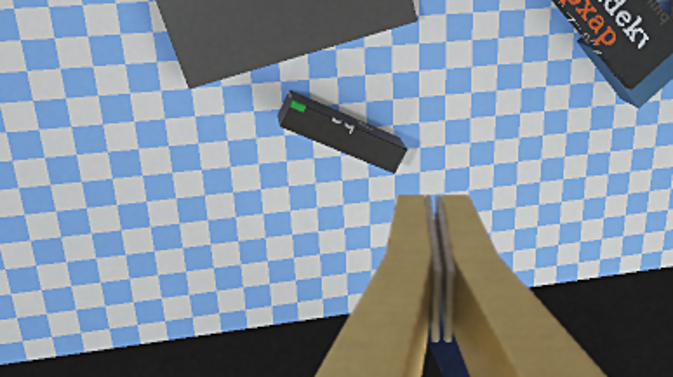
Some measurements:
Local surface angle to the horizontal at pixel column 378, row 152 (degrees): 0
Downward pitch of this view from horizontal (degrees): 65
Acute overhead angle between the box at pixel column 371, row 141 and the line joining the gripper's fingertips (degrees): 27
